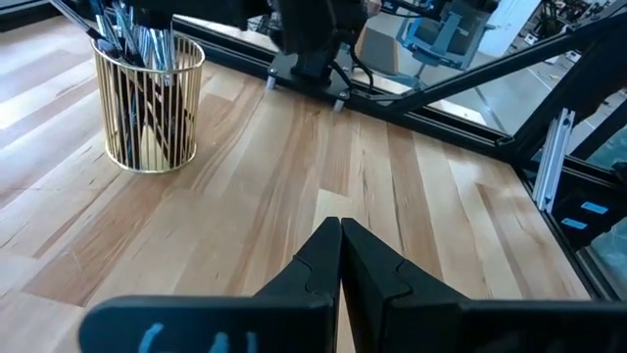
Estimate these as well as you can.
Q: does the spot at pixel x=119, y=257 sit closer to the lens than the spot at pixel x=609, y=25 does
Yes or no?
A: yes
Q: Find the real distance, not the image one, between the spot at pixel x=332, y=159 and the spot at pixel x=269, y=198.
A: 112 mm
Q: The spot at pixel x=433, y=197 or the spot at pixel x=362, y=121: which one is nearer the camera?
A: the spot at pixel x=433, y=197
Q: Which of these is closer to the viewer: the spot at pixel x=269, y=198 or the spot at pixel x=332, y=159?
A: the spot at pixel x=269, y=198
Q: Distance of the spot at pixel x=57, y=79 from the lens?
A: 343 mm
